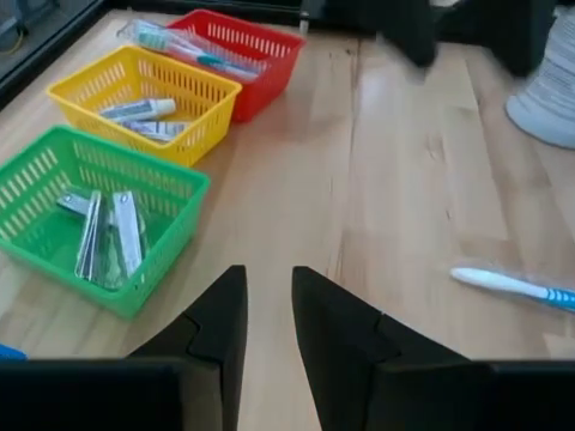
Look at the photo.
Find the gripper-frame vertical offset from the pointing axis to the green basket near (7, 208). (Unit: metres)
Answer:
0.039m down.
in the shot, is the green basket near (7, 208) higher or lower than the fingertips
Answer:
Higher.
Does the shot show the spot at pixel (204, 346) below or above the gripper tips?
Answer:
Below.
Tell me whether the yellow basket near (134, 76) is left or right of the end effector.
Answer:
Left.
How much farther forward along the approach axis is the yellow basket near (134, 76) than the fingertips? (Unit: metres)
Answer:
0.358m.
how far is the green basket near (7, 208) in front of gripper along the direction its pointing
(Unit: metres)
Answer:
0.187m.
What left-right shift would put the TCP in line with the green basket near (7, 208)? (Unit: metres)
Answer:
0.188m left.
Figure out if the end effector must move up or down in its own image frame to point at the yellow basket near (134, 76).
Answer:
Up.
